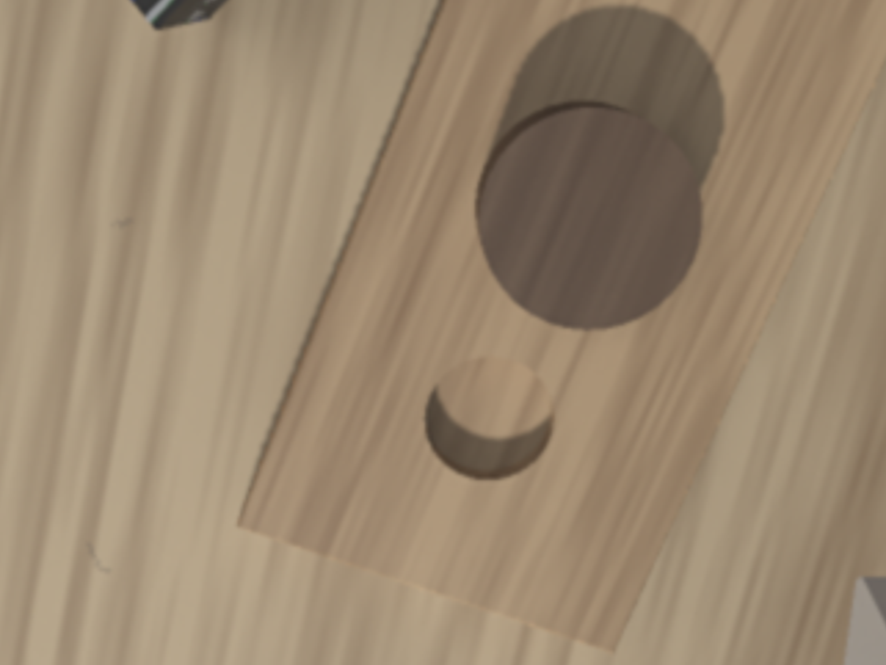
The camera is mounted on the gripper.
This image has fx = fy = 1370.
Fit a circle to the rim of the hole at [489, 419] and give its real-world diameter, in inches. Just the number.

1

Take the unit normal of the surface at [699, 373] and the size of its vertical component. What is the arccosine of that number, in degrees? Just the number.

0

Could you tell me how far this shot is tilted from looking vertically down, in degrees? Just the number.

15

